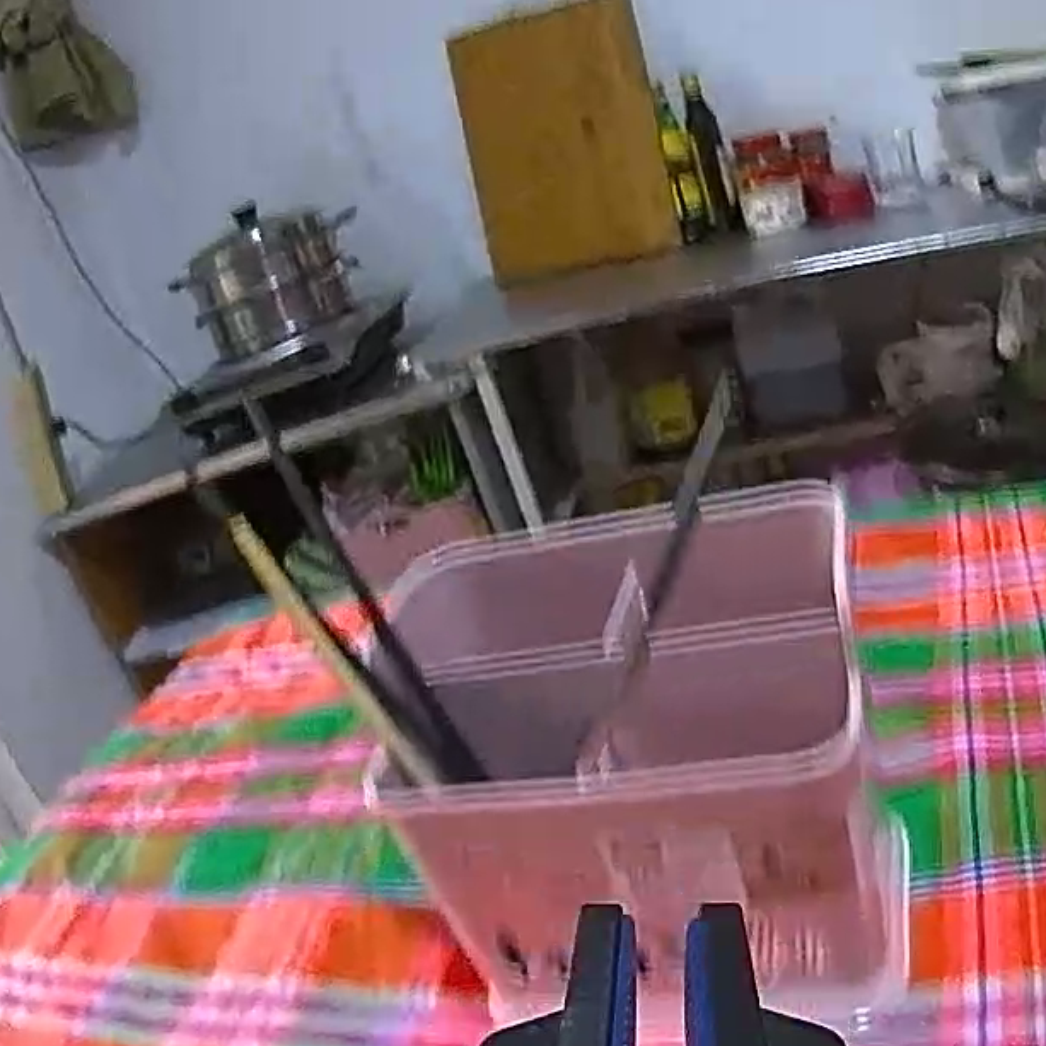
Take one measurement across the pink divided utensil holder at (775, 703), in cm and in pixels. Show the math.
Physical size ≈ 14.3 cm
Edges: (375, 810), (866, 731)
Size in pixels = √((866 − 375)² + (810 − 731)²) = 497 px
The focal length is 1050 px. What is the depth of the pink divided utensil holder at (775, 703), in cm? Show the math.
Distance = focal length × physical size ÷ size in pixels = 1050 × 14.3 ÷ 497 = 30.2 cm
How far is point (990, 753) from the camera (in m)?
0.39
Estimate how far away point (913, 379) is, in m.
1.58
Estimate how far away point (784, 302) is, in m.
1.57
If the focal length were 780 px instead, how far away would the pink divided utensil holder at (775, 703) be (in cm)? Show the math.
Distance = focal length × physical size ÷ size in pixels = 780 × 14.3 ÷ 497 = 22.4 cm
